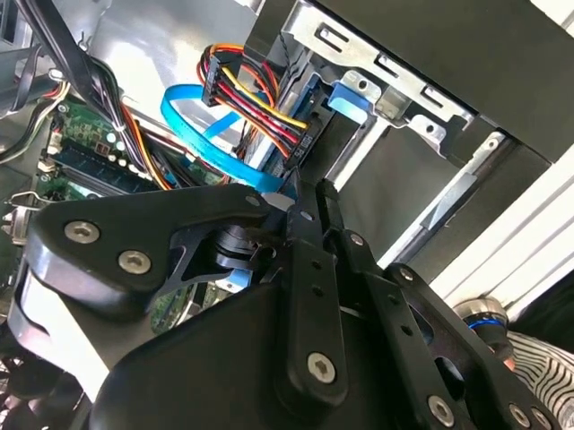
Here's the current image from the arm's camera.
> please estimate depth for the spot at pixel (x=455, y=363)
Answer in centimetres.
9.7 cm
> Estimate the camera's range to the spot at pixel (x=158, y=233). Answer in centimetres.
8.4 cm
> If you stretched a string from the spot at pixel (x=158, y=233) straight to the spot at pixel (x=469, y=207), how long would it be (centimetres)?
13.2 cm
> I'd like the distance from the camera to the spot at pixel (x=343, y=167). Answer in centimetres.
16.8 cm
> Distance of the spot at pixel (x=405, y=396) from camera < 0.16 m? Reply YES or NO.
YES
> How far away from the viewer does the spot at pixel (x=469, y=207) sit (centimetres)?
15.6 cm
